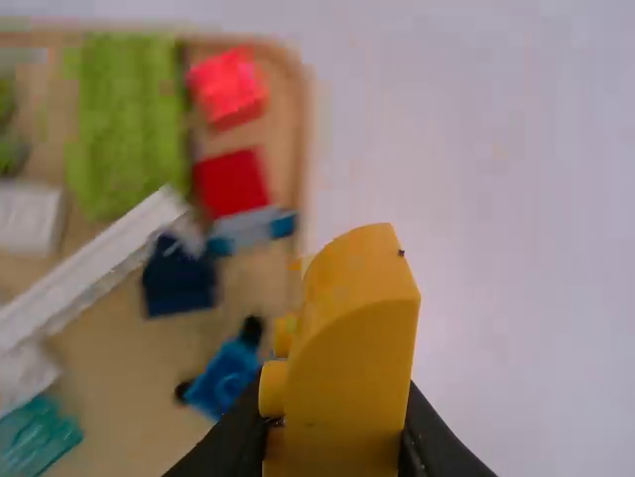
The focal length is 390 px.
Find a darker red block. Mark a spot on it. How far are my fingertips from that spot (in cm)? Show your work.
Where the fingertips would meet: pixel (327, 383), depth ~ 9.5 cm
Darker red block: pixel (230, 186), depth ~ 19.0 cm
Ahead = object depth - fingertip depth = 19.0 - 9.5 = 9.5 cm
Right of the fingertips ~ -4.7 cm
Down from the fingertips ~ -6.2 cm
Distance = sqrt(ahead**2 + right**2 + down**2) = sqrt(9.5**2 + (-4.7)**2 + (-6.2)**2) = 12.3 cm
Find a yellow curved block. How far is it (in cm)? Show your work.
Location: (342, 388)
Edges: (291, 345), (411, 361)
Apparent span = sqrt((411 - 291)**2 + (361 - 345)**2) = 121 px
Real span ~ 2.1 cm
Depth = focal length * real span / apparent span = 390 * 2.1 / 121 = 6.8 cm
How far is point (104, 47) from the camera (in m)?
0.192
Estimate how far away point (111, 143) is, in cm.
18.9
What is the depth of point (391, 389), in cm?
6.7
